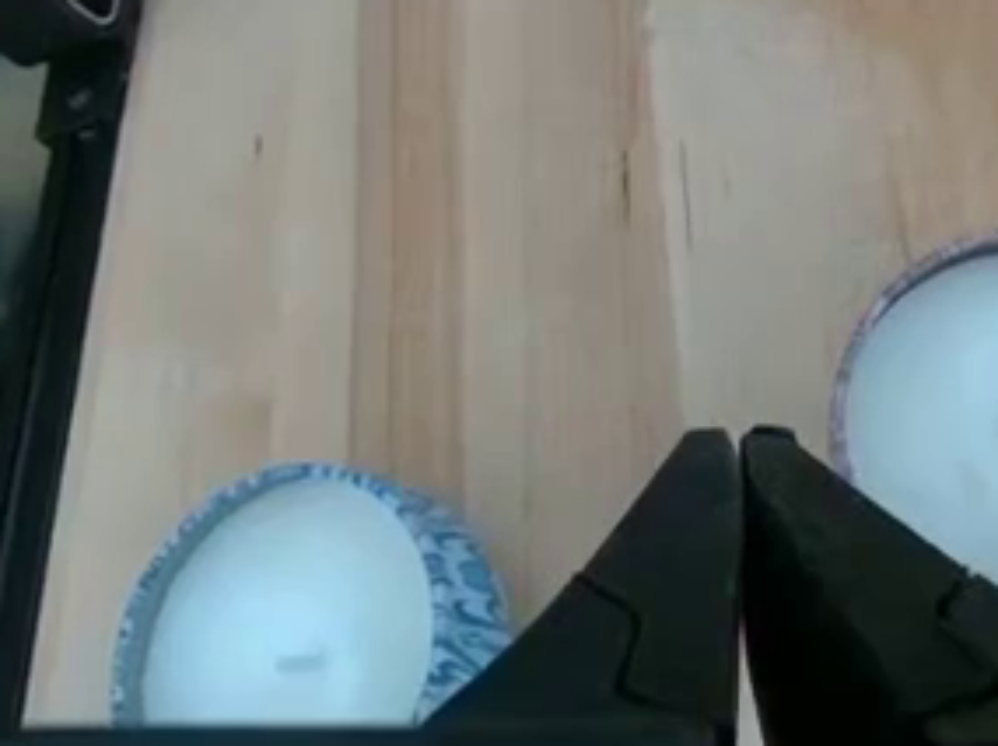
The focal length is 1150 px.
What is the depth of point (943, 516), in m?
0.161
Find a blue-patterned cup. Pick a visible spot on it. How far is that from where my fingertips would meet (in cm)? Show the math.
Where the fingertips would meet: pixel (761, 496), depth ≈ 10.9 cm
Blue-patterned cup: pixel (316, 604), depth ≈ 18.3 cm
Ahead = object depth - fingertip depth = 18.3 - 10.9 = 7.4 cm
Right of the fingertips ≈ -6.4 cm
Down from the fingertips ≈ 3.0 cm
Straight-line distance = √(ahead² + right² + down²) = √(7.4² + (-6.4)² + 3.0²) = 10.2 cm
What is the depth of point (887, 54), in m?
0.232
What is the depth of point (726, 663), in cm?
6.5
